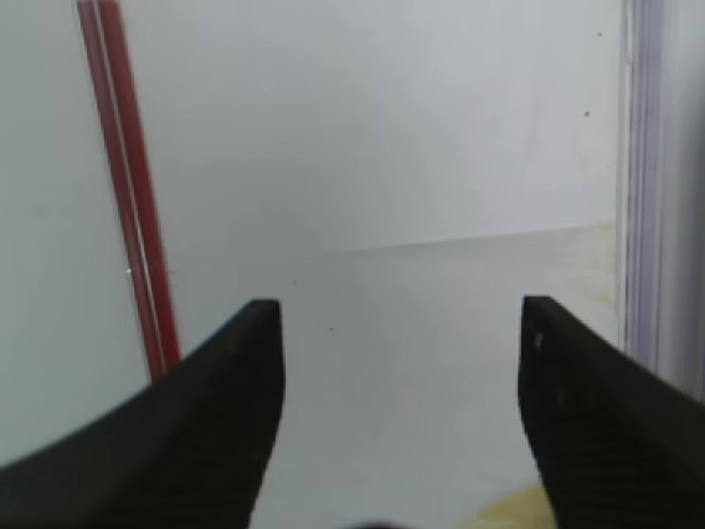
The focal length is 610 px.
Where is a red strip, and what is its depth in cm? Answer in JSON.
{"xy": [101, 14], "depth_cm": 17.6}
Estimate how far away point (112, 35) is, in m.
0.18
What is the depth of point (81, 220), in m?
0.19
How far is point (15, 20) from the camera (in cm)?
17.4
